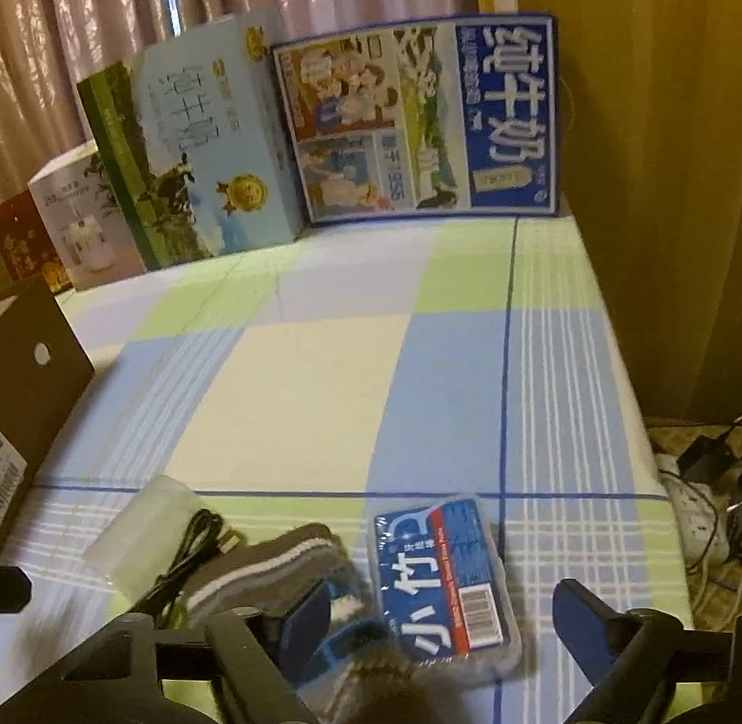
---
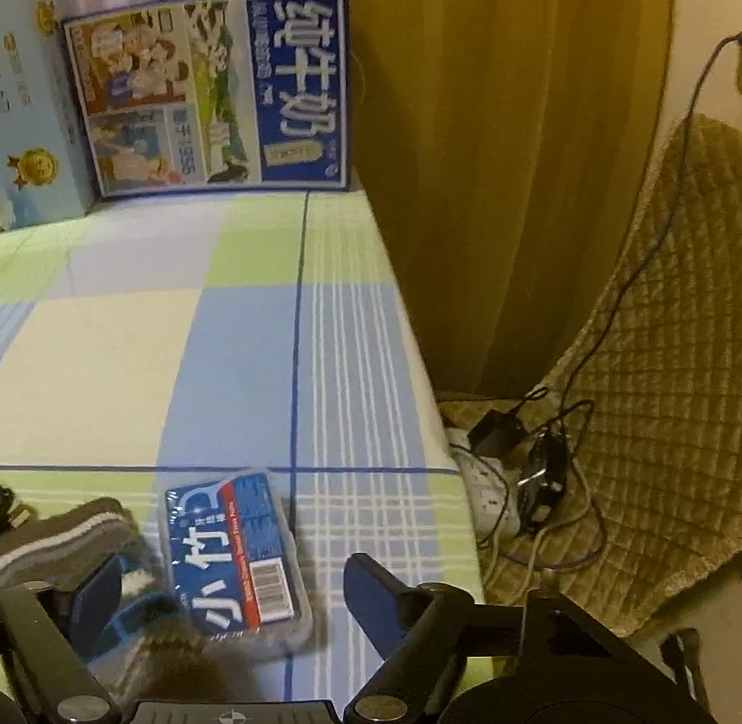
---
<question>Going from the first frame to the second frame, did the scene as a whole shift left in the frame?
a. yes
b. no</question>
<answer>a. yes</answer>
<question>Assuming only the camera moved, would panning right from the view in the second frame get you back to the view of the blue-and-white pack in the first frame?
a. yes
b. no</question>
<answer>b. no</answer>
